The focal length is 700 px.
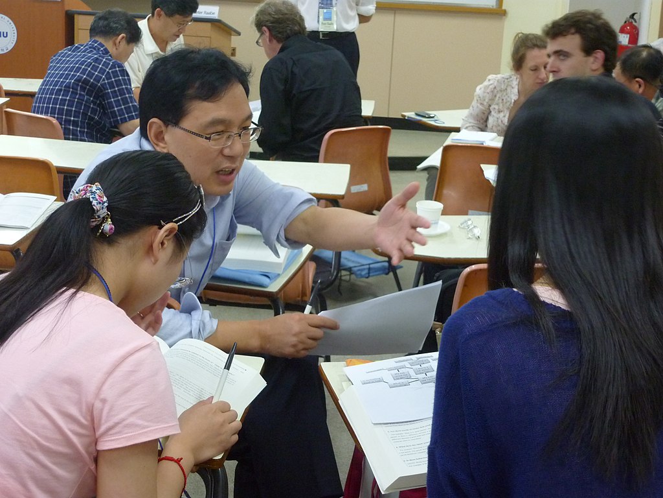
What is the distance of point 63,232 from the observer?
3.60ft

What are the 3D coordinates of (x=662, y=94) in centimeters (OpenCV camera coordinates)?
(201, -94, 429)

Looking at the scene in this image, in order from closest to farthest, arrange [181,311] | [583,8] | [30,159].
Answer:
[181,311], [30,159], [583,8]

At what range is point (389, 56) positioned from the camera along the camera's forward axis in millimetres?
7902

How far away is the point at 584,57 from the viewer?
341 centimetres

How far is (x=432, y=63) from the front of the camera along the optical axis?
7.88 meters

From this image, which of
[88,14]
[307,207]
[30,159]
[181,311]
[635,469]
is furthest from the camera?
[88,14]

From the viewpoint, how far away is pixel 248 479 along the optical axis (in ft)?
5.54

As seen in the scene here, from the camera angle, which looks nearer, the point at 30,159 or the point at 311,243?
the point at 311,243

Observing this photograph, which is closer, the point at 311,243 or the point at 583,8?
the point at 311,243

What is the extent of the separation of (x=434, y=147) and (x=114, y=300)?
21.5 feet

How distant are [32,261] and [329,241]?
1.05m

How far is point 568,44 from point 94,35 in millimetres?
2575

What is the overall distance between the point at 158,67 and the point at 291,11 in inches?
96.4

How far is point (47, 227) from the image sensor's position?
1.11m

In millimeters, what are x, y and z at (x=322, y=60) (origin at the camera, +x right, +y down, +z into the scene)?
(-48, -1039, 3893)

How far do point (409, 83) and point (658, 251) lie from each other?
736 cm

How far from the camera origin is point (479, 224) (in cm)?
268

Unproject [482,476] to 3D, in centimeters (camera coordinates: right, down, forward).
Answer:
(19, 29, 89)

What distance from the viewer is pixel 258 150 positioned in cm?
689

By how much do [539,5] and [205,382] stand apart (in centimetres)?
721

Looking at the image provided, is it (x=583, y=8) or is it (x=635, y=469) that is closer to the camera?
(x=635, y=469)

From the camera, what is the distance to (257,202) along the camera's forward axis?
2061 mm
